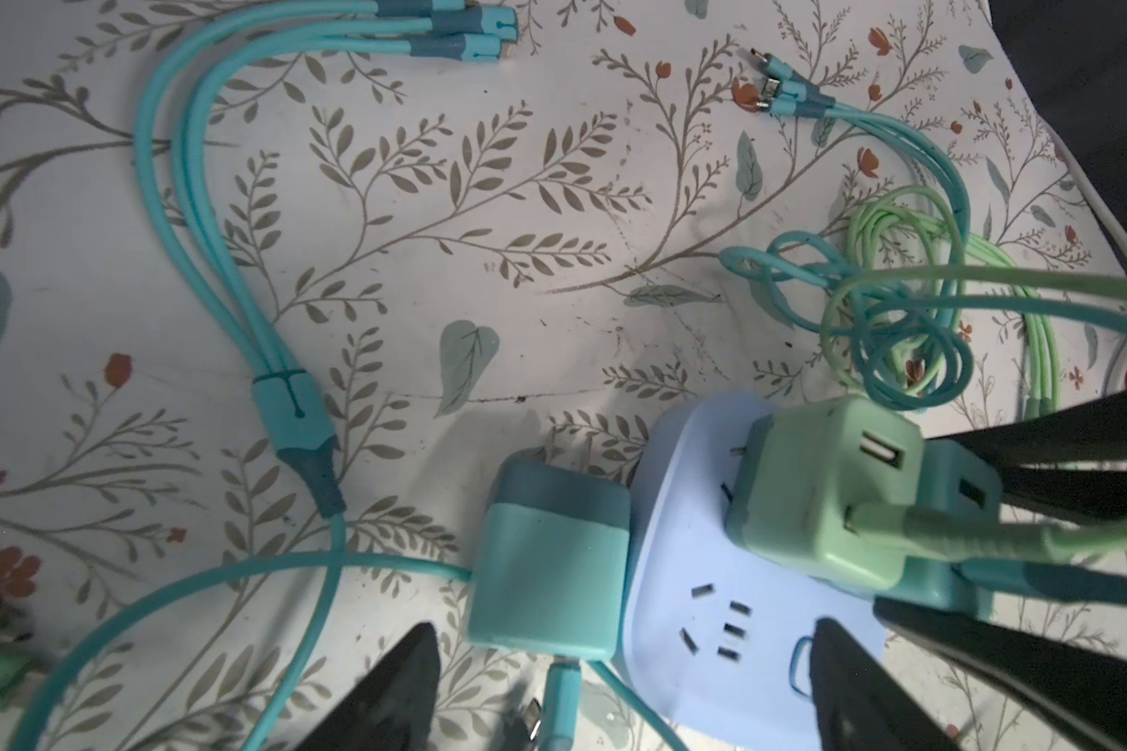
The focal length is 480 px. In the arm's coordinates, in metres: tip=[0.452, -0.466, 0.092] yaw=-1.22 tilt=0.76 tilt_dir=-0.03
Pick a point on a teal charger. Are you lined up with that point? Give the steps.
Teal charger: pixel (550, 563)
Where the gripper would land if lowered straight down: (574, 611)
Gap right in the image: about -0.006 m
Gap up in the image: about 0.012 m
Image right, in the arm's axes = (cos(yaw), sin(yaw)) = (cos(-1.22), sin(-1.22)) = (0.344, -0.939)
Image up, in the arm's axes = (-sin(yaw), cos(yaw)) = (0.939, 0.344)
Move = gap right * image right + gap up * image up = -0.006 * (0.344, -0.939) + 0.012 * (0.939, 0.344) = (0.009, 0.010) m
Goal = tip + move = (0.452, -0.466) + (0.009, 0.010) = (0.461, -0.456) m
Length of the move = sqrt(0.009^2 + 0.010^2) = 0.013 m
Lined up (within 0.02 m)? 0.013 < 0.02, so yes
